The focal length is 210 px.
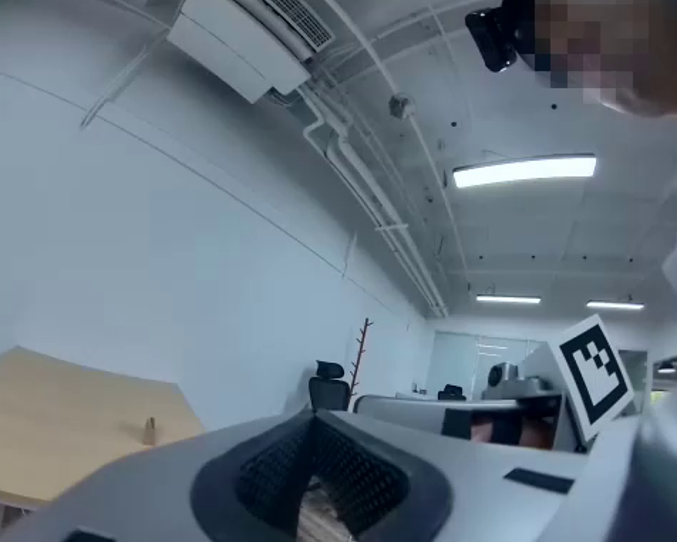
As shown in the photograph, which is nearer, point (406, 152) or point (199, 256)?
point (199, 256)

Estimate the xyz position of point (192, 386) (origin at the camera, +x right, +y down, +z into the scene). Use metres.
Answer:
(-0.953, 0.747, 1.081)

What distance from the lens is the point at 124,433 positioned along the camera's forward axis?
37.8 cm

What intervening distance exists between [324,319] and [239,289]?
1017 millimetres

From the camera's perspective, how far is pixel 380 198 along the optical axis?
2062 mm

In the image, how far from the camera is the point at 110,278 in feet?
2.550

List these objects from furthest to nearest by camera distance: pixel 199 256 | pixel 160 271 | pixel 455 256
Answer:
pixel 455 256 > pixel 199 256 > pixel 160 271

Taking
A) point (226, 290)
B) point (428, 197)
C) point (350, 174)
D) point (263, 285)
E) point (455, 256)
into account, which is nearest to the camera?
point (226, 290)

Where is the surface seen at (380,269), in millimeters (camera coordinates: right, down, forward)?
(627, -27, 3220)

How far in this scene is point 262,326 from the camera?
157.5 centimetres

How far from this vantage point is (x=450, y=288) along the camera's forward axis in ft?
16.790

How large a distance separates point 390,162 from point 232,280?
1922mm

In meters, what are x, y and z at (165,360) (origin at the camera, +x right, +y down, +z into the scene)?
(-1.048, 0.526, 0.976)

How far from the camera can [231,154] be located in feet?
4.673

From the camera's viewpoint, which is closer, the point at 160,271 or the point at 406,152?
the point at 160,271

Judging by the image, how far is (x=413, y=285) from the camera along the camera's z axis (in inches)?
174.59

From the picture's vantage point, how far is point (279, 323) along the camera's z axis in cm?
171.1

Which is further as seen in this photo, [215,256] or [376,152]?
[376,152]

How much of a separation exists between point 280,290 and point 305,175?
1.164 m

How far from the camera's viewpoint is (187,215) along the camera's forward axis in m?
1.163

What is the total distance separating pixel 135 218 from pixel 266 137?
4.180 ft

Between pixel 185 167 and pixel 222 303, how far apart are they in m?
0.968

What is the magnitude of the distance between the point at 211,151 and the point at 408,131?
6.662 feet
